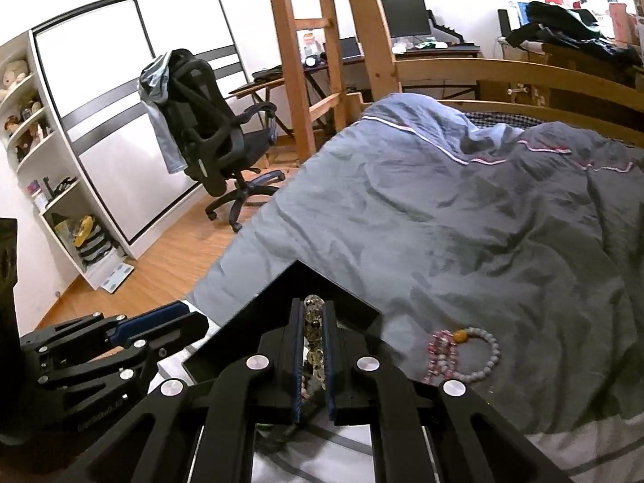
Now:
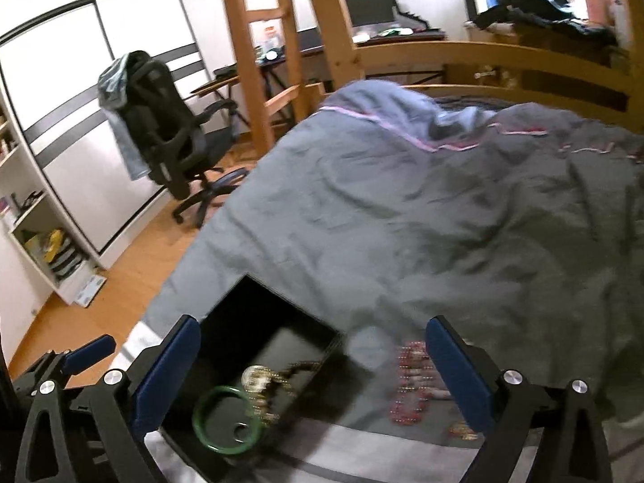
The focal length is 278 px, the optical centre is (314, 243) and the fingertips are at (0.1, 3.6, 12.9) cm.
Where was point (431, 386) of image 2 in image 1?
[456, 370]
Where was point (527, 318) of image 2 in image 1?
[542, 316]
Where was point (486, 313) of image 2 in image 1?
[506, 309]
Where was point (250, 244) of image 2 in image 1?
[297, 236]
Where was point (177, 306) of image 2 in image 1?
[223, 288]
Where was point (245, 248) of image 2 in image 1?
[292, 239]
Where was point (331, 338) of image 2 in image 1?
[371, 322]
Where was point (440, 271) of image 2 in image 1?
[467, 271]
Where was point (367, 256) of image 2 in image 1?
[403, 254]
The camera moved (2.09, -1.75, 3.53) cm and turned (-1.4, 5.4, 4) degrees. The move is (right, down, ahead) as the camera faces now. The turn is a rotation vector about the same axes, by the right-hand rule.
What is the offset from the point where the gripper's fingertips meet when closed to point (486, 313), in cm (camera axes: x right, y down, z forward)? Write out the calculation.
Match in image 1: (506, 309)
Lens distortion: noticeable, but triangulation still works here
Without the rotation = (506, 309) rotated by (1.4, -5.4, -4) degrees = (472, 286)
Disparity in y = 286 - 313 = -27 px
Pixels from centre = 286 - 243 = 43 px
Depth = (focal length · move down - pixels from centre · move ahead) / disparity = (278 · (-1.75) - 43 · 3.53) / (-27) = (-486.5 - 151.79) / (-27) = -638.29 / (-27) = 23.6 cm
Right of the camera ≈ 17.4 cm
Down from the camera ≈ 7.0 cm
From the fingertips = (right, down, depth) - fingertips = (17.4, 7.0, 23.6) - (0.1, 3.6, 12.9) = (17.3, 3.4, 10.7) cm
Between the fingers? no
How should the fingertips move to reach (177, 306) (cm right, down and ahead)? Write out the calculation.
Match in image 1: (223, 288)
Lens distortion: too large to triangulate
Estimated depth ≈ 31.0 cm
Right of the camera ≈ -17.0 cm
Down from the camera ≈ 7.9 cm
From the fingertips = (right, down, depth) - fingertips = (-17.0, 7.9, 31.0) - (0.1, 3.6, 12.9) = (-17.1, 4.3, 18.1) cm
Between the fingers? no
